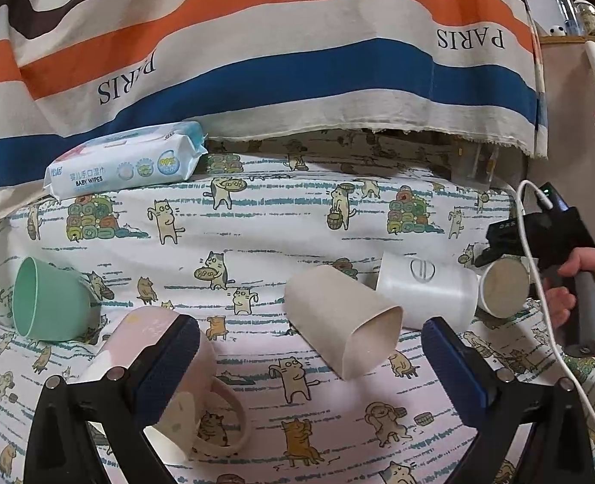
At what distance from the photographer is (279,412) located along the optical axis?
175 mm

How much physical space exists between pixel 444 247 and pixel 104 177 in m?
0.46

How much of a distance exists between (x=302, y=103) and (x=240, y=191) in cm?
13.8

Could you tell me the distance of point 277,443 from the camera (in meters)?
0.15

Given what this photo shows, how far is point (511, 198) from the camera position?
0.38m

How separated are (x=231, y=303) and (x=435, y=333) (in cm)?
25.9

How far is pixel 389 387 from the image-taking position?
0.20 m

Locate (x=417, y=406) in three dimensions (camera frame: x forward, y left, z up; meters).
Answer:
(0.170, -0.097, -0.137)

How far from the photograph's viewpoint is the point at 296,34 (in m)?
0.25

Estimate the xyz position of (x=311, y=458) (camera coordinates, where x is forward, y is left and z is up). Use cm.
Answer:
(13.4, -0.7, -14.7)

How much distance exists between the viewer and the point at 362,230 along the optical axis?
31.4cm

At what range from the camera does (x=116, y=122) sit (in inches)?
11.44

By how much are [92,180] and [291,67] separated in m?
0.27

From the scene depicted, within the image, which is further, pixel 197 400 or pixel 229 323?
pixel 229 323

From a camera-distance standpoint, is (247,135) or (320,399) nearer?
(320,399)

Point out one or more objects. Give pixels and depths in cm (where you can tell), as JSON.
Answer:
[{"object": "pink mug", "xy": [135, 330], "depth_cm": 13.8}, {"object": "beige cup", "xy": [344, 319], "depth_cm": 19.2}, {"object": "green cup", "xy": [48, 298]}, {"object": "wipes pack", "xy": [130, 165], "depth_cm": 22.8}]

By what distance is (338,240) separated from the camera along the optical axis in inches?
12.32

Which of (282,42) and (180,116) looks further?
(180,116)
